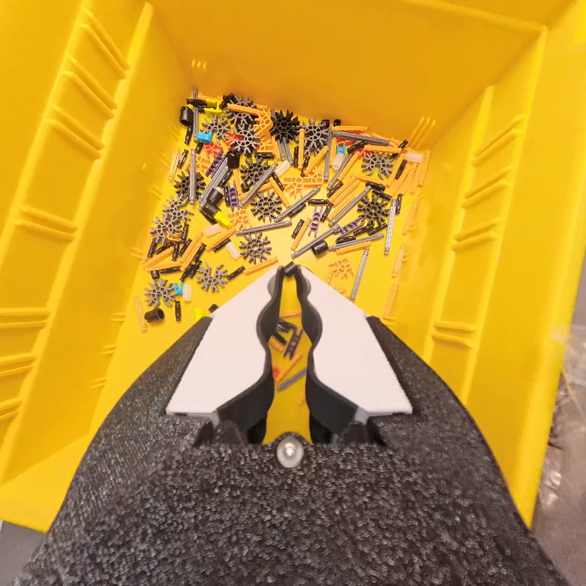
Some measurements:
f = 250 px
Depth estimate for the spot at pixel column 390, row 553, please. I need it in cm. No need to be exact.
About 4 cm.

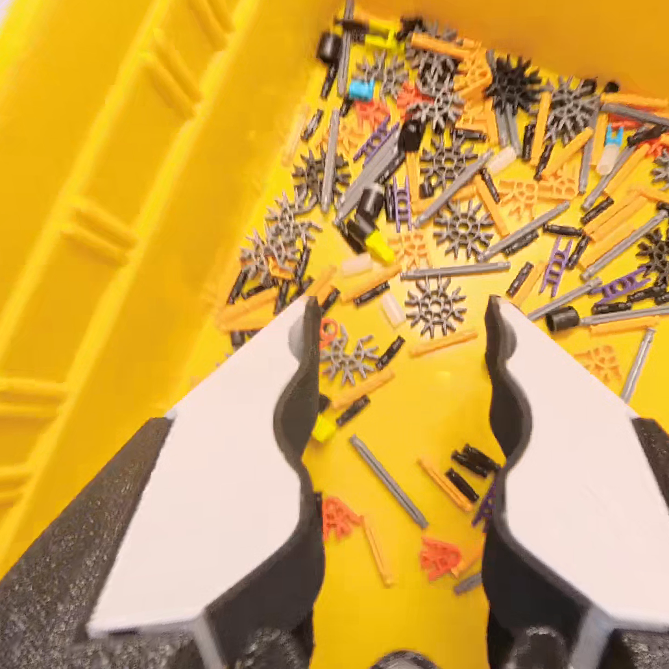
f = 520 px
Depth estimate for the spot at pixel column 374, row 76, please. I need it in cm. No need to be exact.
About 21 cm.

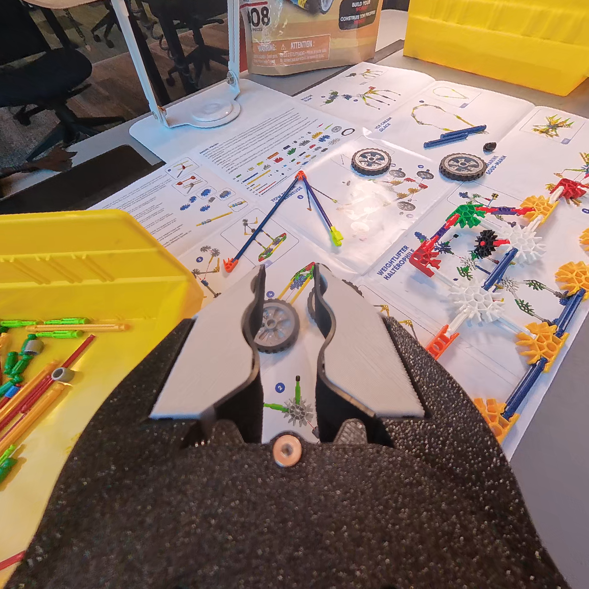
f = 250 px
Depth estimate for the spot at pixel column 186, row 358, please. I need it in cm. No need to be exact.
About 8 cm.

